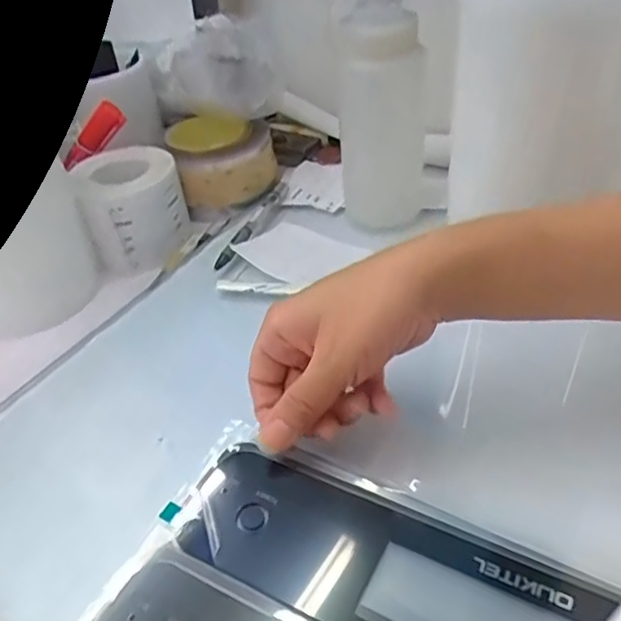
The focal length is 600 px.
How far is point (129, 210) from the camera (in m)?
0.487
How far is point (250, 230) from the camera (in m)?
0.536
